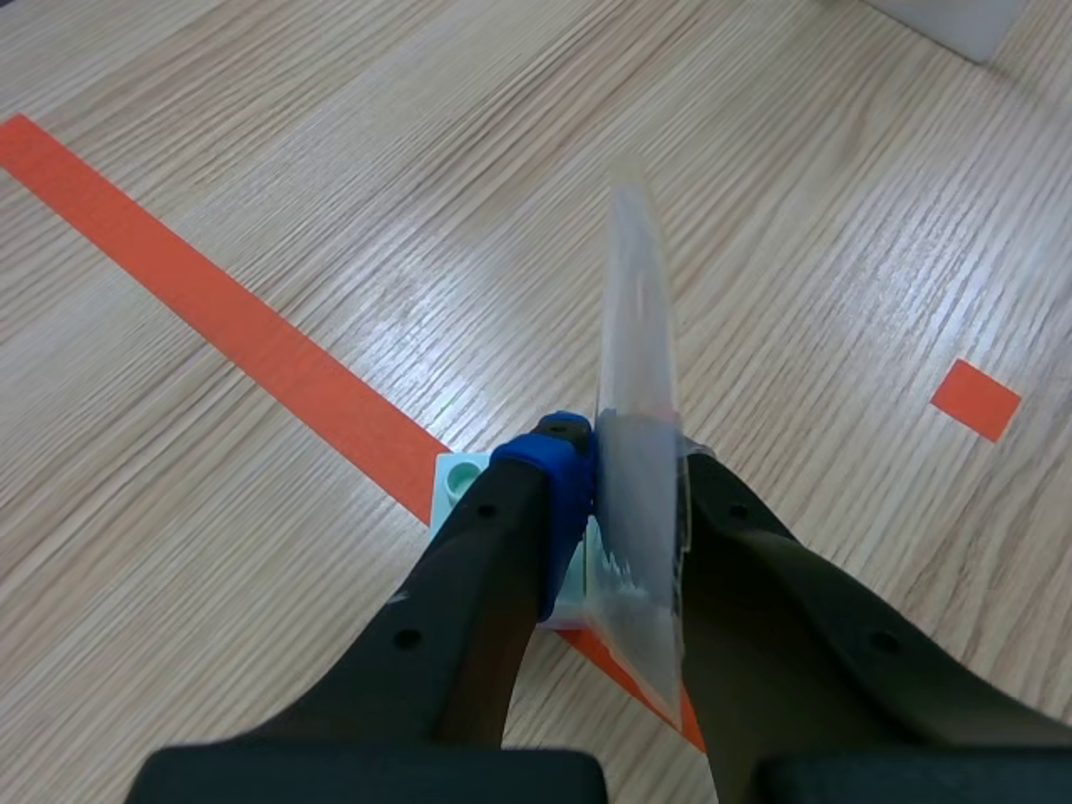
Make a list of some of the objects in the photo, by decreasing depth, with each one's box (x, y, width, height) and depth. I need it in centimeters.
- orange tape strip: [0, 116, 643, 584]; 18.9 cm
- orange square: [931, 358, 89, 84]; 18.7 cm

